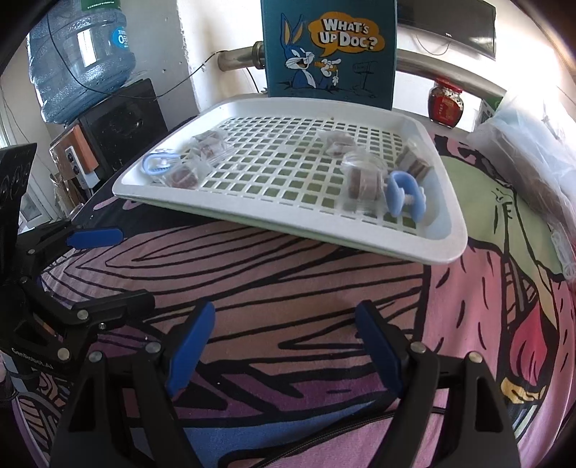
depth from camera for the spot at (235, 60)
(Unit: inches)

Roughly 16.1 inches.

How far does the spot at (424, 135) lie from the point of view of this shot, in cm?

The camera is 19.9 centimeters from the spot at (424, 135).

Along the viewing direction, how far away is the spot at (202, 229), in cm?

It's about 17.3 centimeters away.

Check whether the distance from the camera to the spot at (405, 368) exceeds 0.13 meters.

No.

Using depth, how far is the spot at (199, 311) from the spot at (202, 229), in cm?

About 8.8 centimeters.

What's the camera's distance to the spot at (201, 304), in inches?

I'd estimate 4.2 inches.

